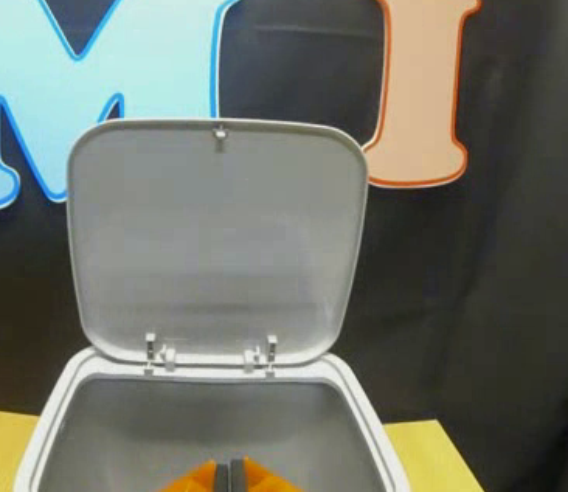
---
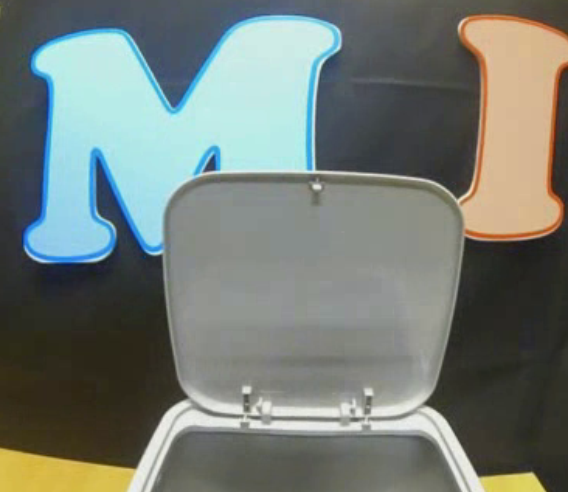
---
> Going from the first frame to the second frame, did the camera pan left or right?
Left.
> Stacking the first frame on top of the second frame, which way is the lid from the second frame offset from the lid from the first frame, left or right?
Right.
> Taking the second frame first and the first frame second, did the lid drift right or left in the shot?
Left.
